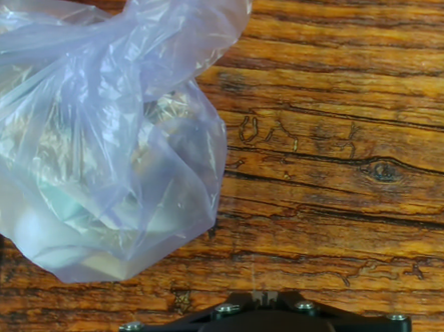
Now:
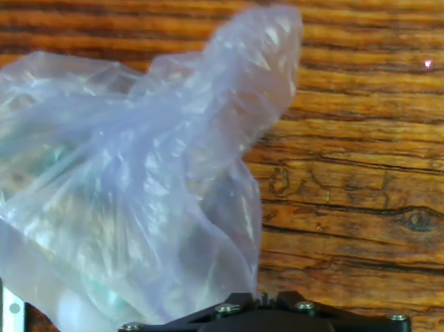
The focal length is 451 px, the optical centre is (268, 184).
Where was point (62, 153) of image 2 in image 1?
[29, 74]
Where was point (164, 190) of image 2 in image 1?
[117, 93]
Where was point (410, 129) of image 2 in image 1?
[377, 81]
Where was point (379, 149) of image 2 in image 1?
[346, 100]
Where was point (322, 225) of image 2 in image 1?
[289, 173]
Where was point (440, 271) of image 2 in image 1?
[405, 221]
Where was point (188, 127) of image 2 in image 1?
[143, 31]
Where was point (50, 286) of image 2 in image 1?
[12, 204]
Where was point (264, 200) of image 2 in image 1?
[232, 147]
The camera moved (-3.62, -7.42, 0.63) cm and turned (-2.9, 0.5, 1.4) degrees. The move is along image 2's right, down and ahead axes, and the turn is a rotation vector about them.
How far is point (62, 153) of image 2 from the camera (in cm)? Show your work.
Match in image 1: (29, 74)
Lens distortion: small
Without the rotation = (29, 74) rotated by (2.9, -0.5, -1.4) degrees = (18, 55)
Parallax in y = 55 - 153 = -98 px
Pixels from centre = 55 - 184 = -129 px
Depth = (focal length · move down - pixels from centre · move ahead) / parallax = (451 · (-7.42) - (-129) · 0.63) / (-98) = (-3346.42 - (-81.27)) / (-98) = -3265.15 / (-98) = 33.3 cm
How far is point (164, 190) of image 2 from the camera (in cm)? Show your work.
Match in image 1: (117, 93)
Lens distortion: small
Without the rotation = (117, 93) rotated by (2.9, -0.5, -1.4) degrees = (108, 73)
Parallax in y = 73 - 190 = -117 px
Pixels from centre = 73 - 184 = -111 px
Depth = (focal length · move down - pixels from centre · move ahead) / parallax = (451 · (-7.42) - (-111) · 0.63) / (-117) = (-3346.42 - (-69.93)) / (-117) = -3276.49 / (-117) = 28.0 cm
